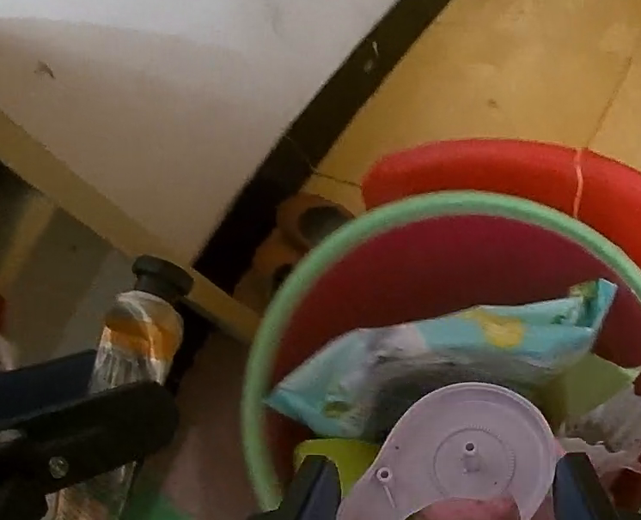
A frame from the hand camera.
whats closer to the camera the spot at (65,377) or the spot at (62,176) spot at (65,377)
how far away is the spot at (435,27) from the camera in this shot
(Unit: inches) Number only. 46.3
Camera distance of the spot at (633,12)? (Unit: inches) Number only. 37.8
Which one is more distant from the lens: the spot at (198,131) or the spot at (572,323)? spot at (198,131)
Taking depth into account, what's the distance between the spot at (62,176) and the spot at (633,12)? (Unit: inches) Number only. 46.5
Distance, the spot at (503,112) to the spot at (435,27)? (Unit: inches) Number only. 14.3
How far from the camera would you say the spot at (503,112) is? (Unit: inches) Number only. 37.7
